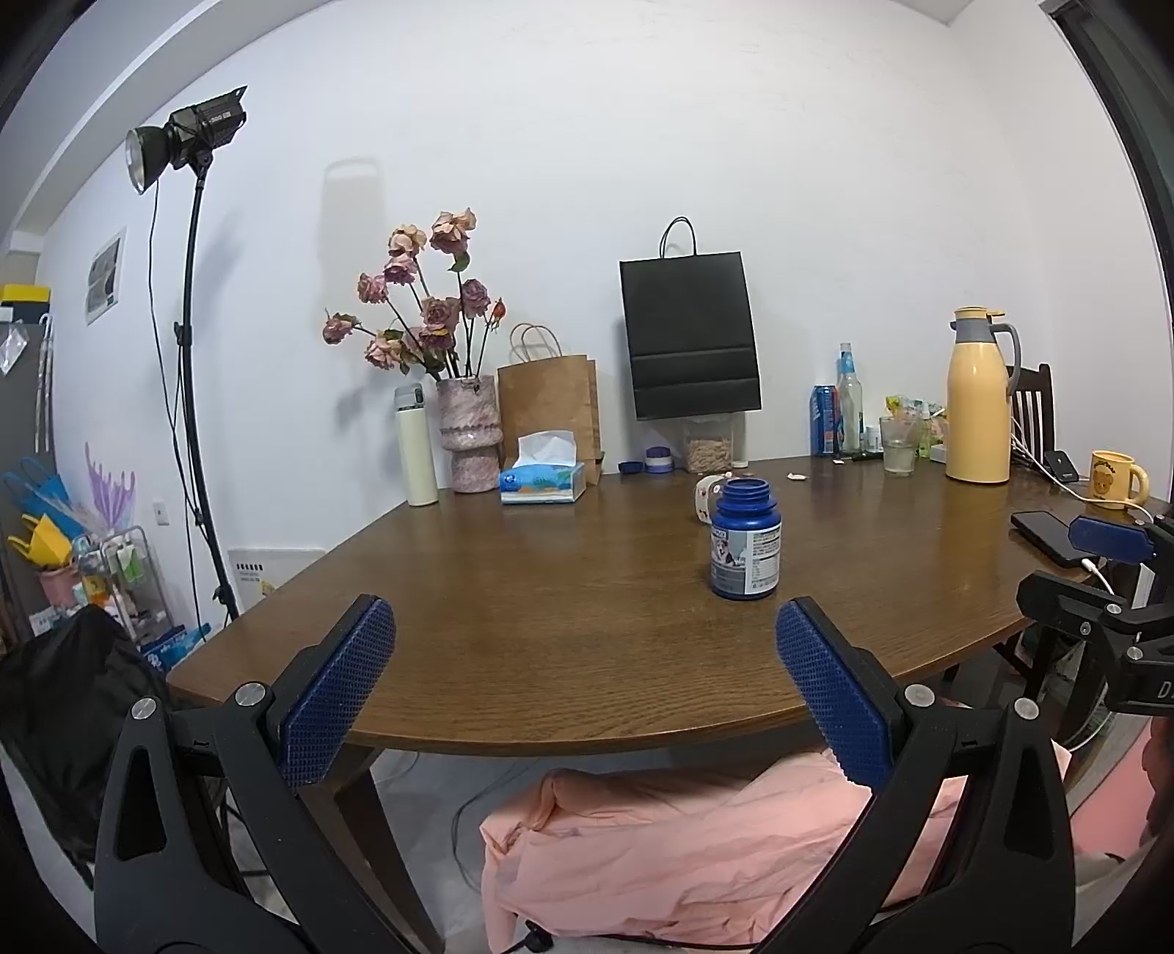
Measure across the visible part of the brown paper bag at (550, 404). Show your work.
Actual size ≈ 21.1 cm
Endpoints: (500, 409), (597, 401)
Apparent size = sqrt((597 - 500)^2 + (409 - 401)^2) = 97 px
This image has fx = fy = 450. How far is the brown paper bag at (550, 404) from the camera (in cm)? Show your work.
Depth = focal length * actual size / apparent size = 450 * 21.1 / 97 = 97.9 cm
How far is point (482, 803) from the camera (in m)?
0.815
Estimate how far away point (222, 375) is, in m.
0.987
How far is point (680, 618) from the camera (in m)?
0.354
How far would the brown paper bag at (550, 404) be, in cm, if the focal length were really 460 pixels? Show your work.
Depth = focal length * actual size / apparent size = 460 * 21.1 / 97 = 100.1 cm
